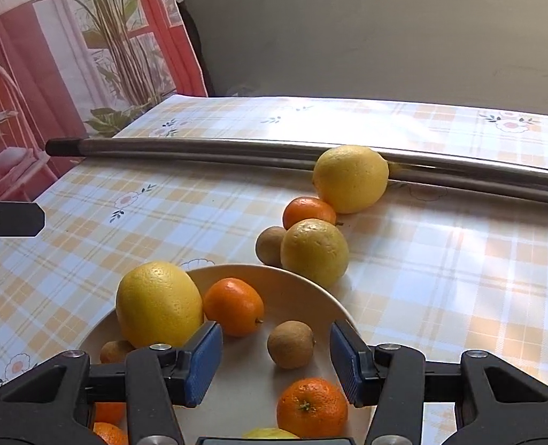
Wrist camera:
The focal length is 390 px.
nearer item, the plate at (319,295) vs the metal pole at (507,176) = the plate
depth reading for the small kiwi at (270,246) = 11.4 inches
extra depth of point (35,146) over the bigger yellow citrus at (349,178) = 20.5 inches
